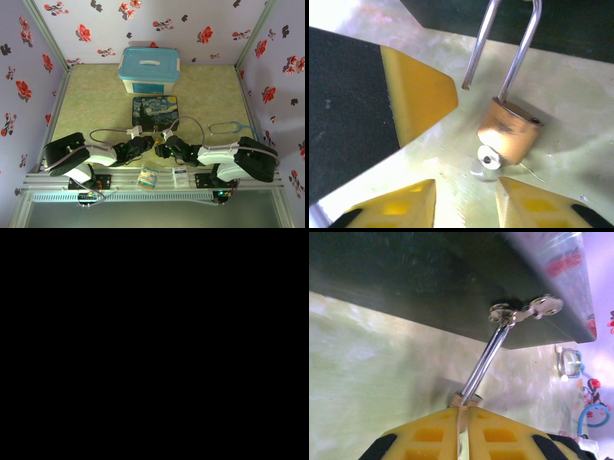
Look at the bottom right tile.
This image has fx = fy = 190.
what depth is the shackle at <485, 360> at Approximately 9.9 cm.
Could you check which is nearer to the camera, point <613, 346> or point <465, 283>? Point <465, 283>.
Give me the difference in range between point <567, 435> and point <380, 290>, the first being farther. Approximately 26.7 cm.
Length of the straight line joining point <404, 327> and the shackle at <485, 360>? Approximately 5.7 cm.
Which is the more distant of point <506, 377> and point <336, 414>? Point <506, 377>.
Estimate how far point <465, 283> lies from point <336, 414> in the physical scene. Approximately 8.4 cm.
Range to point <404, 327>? Approximately 12.1 cm.
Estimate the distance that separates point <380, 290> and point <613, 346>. Approximately 67.3 cm.
